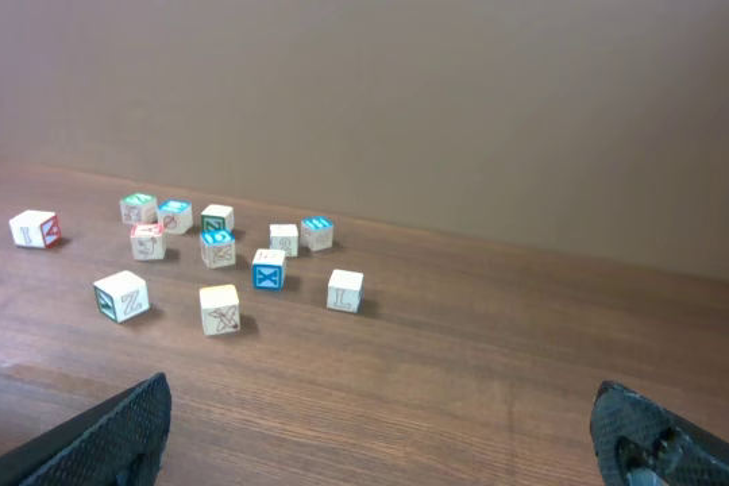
Suppose the camera were aimed squarely at the blue-faced cube at (267, 263). Which way, left or right, should it pan to center the whitish double block at (120, 289)? Format: JSON
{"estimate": "left"}

If the whitish double block at (120, 289) were slid sideways to the farther side edge of the photo, which edge would it reach, right or left? Format: JSON
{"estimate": "right"}

